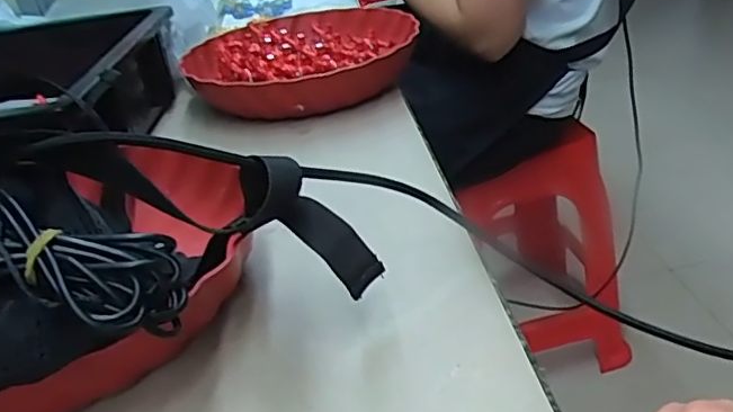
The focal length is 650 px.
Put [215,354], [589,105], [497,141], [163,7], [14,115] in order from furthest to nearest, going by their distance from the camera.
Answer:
[589,105], [497,141], [163,7], [14,115], [215,354]

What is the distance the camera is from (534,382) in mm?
293

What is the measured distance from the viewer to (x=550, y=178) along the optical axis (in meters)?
1.039

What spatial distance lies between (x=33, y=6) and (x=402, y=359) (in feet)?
2.033

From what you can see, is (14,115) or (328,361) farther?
(14,115)

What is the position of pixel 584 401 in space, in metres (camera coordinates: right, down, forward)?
(0.415, 0.371, 1.201)

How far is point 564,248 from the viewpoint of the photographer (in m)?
1.484

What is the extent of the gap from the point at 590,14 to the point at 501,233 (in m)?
0.606

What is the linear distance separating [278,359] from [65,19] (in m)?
0.538

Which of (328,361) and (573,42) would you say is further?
(573,42)

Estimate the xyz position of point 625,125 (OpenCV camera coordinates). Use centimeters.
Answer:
(43.1, -13.4, 105.2)

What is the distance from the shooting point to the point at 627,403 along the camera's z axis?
1209mm

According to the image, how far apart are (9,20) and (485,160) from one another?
1.993 feet

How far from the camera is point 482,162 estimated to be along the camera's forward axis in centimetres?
92.9

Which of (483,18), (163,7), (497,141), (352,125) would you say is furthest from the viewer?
(497,141)

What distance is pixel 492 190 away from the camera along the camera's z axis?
99.8 cm

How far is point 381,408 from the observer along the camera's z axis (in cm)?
29.9

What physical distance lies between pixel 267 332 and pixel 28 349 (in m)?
0.132

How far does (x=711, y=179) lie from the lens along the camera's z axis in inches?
87.08

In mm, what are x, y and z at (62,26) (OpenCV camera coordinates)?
(-325, -193, 715)

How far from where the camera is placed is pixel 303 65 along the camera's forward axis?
610 millimetres

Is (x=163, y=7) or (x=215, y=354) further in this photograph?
(x=163, y=7)

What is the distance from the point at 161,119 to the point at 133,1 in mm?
144
